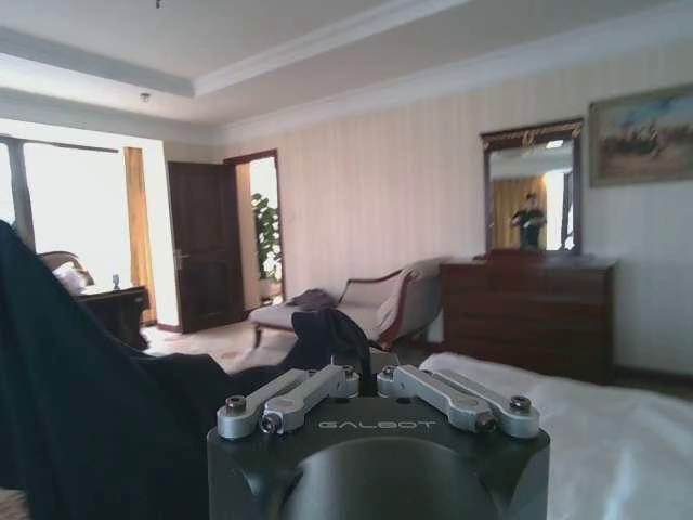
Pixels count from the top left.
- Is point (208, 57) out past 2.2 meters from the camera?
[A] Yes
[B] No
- [A] Yes
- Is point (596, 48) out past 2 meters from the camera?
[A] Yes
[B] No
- [A] Yes
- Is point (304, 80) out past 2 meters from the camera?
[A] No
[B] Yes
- [B] Yes
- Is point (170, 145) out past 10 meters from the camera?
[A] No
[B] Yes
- [A] No
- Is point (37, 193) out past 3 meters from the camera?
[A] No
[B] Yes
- [B] Yes
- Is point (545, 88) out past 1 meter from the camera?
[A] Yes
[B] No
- [A] Yes
